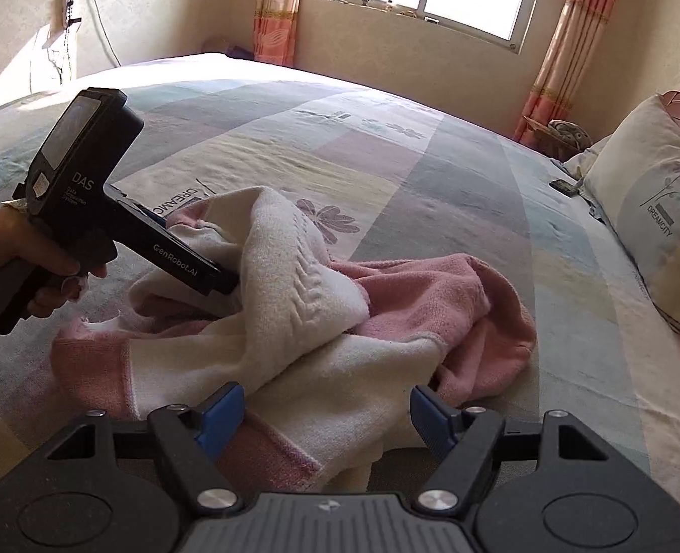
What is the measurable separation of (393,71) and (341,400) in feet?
8.366

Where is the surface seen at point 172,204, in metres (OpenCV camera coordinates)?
(-0.215, -0.097, 0.446)

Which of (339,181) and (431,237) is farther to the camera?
(339,181)

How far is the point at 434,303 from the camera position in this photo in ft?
0.828

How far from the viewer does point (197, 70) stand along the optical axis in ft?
3.791

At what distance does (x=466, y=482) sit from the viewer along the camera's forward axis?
6.0 centimetres

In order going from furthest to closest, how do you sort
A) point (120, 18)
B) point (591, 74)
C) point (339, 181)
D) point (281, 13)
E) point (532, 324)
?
1. point (281, 13)
2. point (591, 74)
3. point (120, 18)
4. point (339, 181)
5. point (532, 324)

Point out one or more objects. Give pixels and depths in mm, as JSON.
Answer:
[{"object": "bed", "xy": [392, 159], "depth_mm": 723}]

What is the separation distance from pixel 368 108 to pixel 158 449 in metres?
1.152

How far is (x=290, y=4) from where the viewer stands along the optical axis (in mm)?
2055

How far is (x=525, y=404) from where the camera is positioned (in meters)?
0.314

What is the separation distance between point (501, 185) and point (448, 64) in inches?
71.25

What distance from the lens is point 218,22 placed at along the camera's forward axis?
222.3 centimetres

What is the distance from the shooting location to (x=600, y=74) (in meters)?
1.692

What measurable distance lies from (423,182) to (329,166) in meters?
0.174

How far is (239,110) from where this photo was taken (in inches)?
31.37

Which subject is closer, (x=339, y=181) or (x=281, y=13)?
(x=339, y=181)

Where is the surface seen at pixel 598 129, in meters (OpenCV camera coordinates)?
(1.680, -0.993, 1.880)
